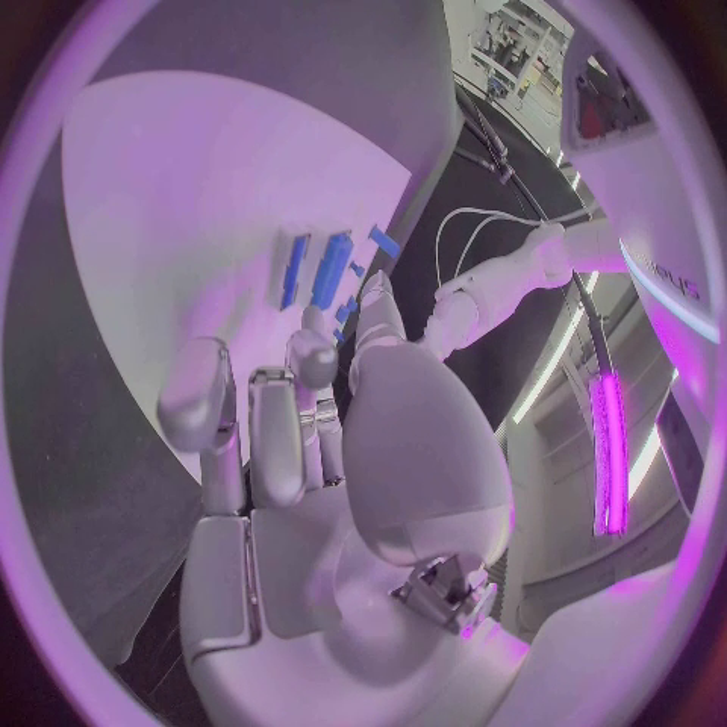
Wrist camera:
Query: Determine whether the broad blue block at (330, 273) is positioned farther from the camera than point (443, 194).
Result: no
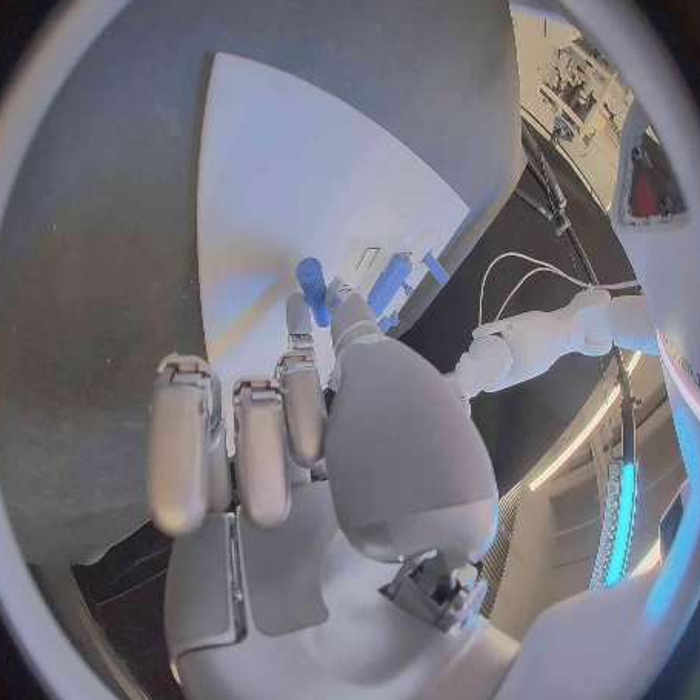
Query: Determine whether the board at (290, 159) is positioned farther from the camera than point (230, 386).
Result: no
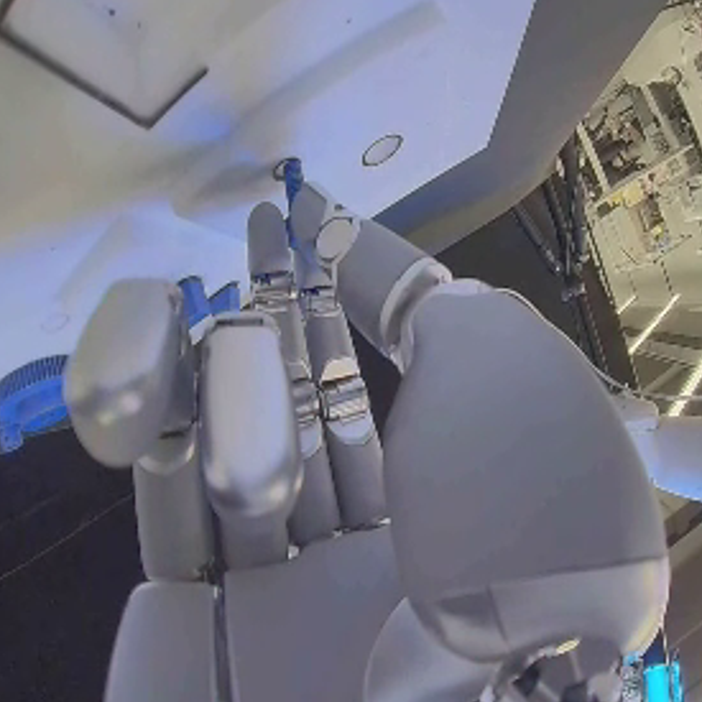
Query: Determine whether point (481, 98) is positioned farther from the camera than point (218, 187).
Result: yes
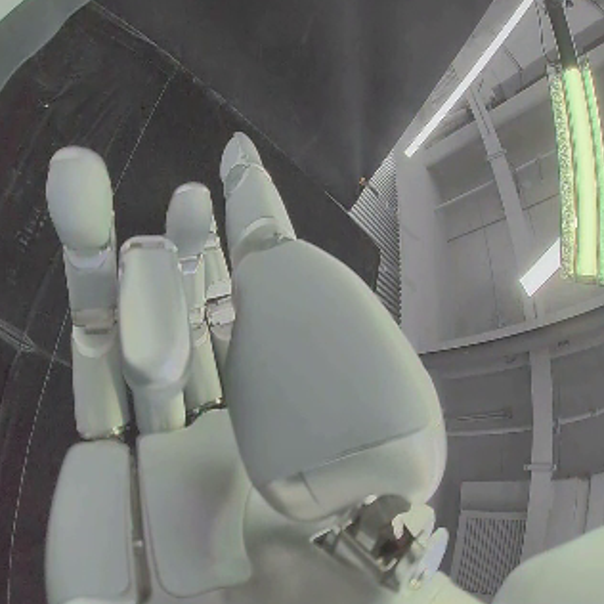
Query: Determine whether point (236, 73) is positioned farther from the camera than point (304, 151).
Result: no
